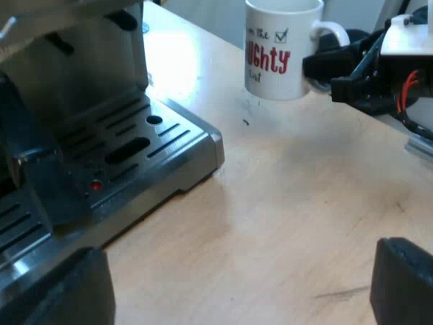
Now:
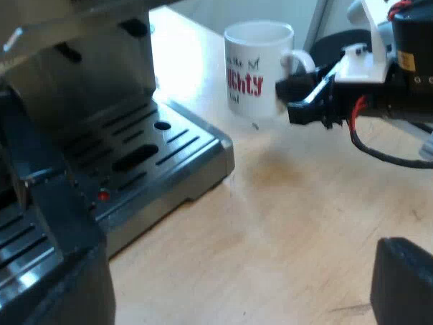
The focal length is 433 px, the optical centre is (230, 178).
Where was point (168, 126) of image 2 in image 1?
[160, 120]
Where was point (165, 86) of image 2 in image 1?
[158, 83]
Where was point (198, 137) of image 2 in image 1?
[189, 131]
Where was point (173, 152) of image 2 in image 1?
[164, 144]
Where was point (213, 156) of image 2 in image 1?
[203, 148]
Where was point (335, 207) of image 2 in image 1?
[322, 200]
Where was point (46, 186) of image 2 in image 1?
[38, 164]
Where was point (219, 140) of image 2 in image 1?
[208, 134]
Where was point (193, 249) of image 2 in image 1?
[184, 238]
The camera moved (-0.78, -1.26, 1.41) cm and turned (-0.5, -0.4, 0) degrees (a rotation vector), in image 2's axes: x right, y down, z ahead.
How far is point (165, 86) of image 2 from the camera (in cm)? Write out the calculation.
Same point in image 1: (158, 83)
Lens distortion: small
With the camera's turn undone = (158, 83) rotated by (0.5, 0.4, 0) degrees = (161, 79)
Shift in y = 79 − 86 = -7 px, too small to triangulate
Depth ≈ 62.5 cm
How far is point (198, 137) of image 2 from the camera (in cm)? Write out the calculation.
Same point in image 1: (189, 131)
Lens distortion: small
With the camera's turn undone = (189, 131) rotated by (0.5, 0.4, 0) degrees = (192, 127)
Shift in y = 127 − 137 = -10 px
Pixels from centre = 127 − 178 = -51 px
Depth = (focal length × move down − pixels from centre × move ahead) ÷ shift = (433 × (-1.26) − (-51) × 1.41) ÷ (-10) = (-545.58 − (-71.91)) ÷ (-10) = -473.67 ÷ (-10) = 47.4 cm
